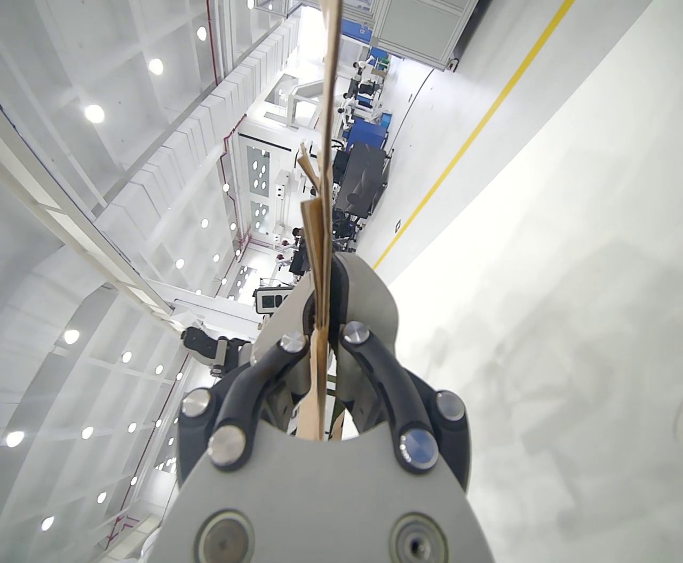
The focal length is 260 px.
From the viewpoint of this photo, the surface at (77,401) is 368.6 centimeters away.
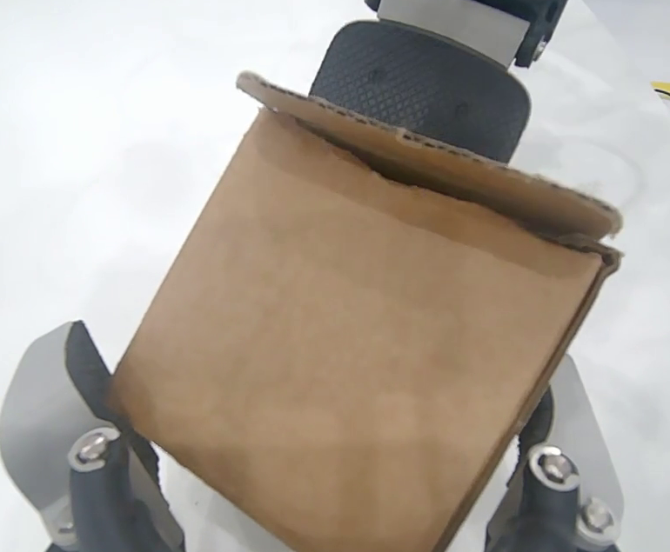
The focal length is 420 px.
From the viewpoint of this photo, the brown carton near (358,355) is 8.7 centimeters away.
